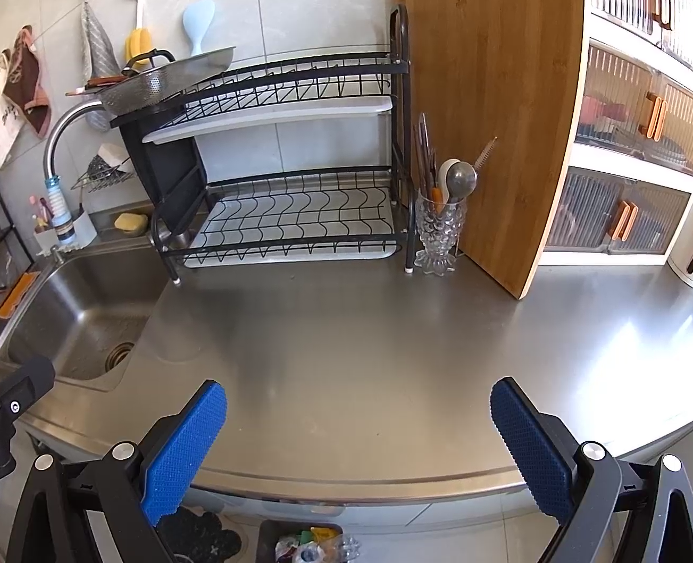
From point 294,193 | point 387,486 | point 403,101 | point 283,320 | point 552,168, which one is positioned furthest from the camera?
point 294,193

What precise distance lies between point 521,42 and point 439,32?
150 mm

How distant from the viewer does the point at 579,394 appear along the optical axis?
0.319m

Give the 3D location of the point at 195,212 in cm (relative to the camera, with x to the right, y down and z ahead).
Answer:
(-31.1, -14.2, 61.4)

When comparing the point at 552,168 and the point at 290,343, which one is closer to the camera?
the point at 552,168

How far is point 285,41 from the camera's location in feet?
1.568

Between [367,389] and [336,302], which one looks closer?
[367,389]

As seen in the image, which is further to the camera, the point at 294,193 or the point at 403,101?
the point at 294,193

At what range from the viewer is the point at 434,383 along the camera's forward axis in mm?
363

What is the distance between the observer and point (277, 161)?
652 mm

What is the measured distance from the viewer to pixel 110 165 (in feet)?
1.541

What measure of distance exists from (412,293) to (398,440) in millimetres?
226

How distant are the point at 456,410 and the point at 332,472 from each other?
0.152 metres

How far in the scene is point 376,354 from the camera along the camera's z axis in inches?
15.78

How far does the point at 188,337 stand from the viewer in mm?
441

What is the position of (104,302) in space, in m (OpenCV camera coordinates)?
(-0.733, 0.056, 0.792)

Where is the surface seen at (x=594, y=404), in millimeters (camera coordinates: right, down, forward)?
(313, 153, 304)

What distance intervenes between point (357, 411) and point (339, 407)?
0.86 inches

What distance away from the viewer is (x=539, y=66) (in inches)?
10.20

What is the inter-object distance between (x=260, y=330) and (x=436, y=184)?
0.328 m

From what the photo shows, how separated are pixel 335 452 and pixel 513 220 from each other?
36.8cm

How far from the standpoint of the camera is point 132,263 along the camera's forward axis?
0.704m

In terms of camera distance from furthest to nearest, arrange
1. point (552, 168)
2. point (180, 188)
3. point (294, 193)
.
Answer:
point (294, 193), point (180, 188), point (552, 168)
